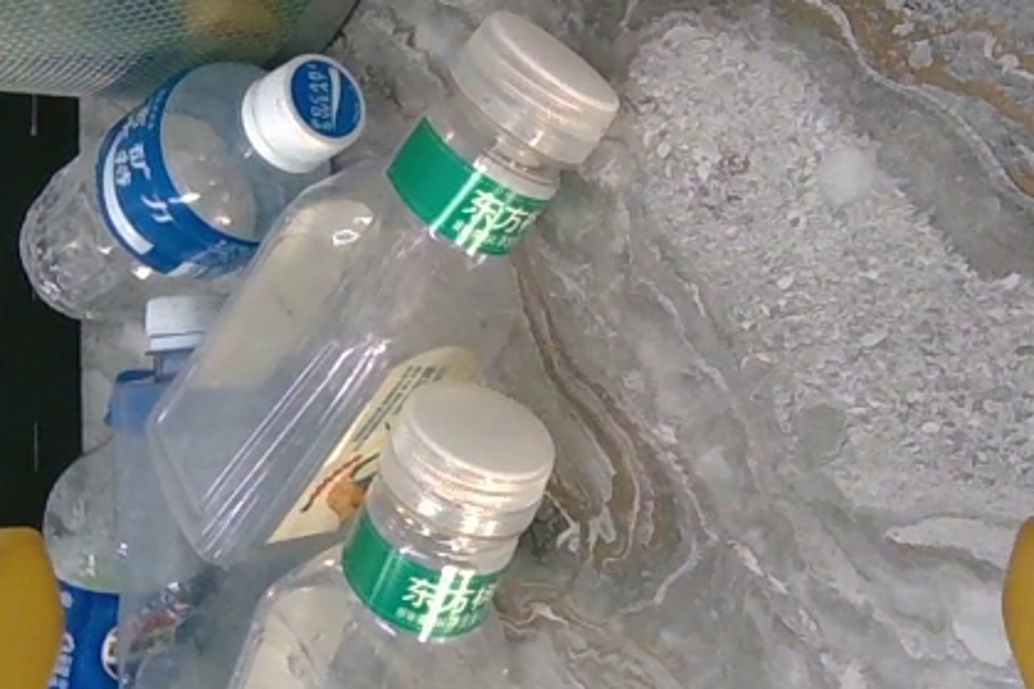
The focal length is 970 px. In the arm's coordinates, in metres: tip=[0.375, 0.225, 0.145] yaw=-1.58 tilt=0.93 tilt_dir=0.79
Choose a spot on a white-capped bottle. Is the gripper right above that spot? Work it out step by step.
White-capped bottle: pixel (376, 660)
Spot straight below the gripper: (991, 457)
Offset right in the picture ≈ -0.128 m
Offset up in the picture ≈ -0.051 m
Picture right, in the arm's axes = (cos(yaw), sin(yaw)) = (cos(-1.58), sin(-1.58)) = (-0.009, -1.000)
Picture up, in the arm's axes = (-sin(yaw), cos(yaw)) = (1.000, -0.009)
Move = offset right · picture right + offset up · picture up = -0.128 · (-0.009, -1.000) + (-0.051) · (1.000, -0.009) = (-0.050, 0.128) m
New position = tip + move = (0.375, 0.225) + (-0.050, 0.128) = (0.325, 0.353) m
Length of the move = √((-0.050)² + 0.128²) = 0.137 m
Lined up (within 0.02 m)? 0.137 ≥ 0.02, so no
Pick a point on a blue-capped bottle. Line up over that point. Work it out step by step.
Blue-capped bottle: pixel (178, 198)
Spot straight below the gripper: (991, 457)
Offset right in the picture ≈ -0.204 m
Offset up in the picture ≈ 0.068 m
Picture right, in the arm's axes = (cos(yaw), sin(yaw)) = (cos(-1.58), sin(-1.58)) = (-0.009, -1.000)
Picture up, in the arm's axes = (-sin(yaw), cos(yaw)) = (1.000, -0.009)
Move = offset right · picture right + offset up · picture up = -0.204 · (-0.009, -1.000) + 0.068 · (1.000, -0.009) = (0.070, 0.203) m
New position = tip + move = (0.375, 0.225) + (0.070, 0.203) = (0.445, 0.428) m
Length of the move = √(0.070² + 0.203²) = 0.215 m
Lined up before the move (within 0.02 m)? 0.215 ≥ 0.02, so no
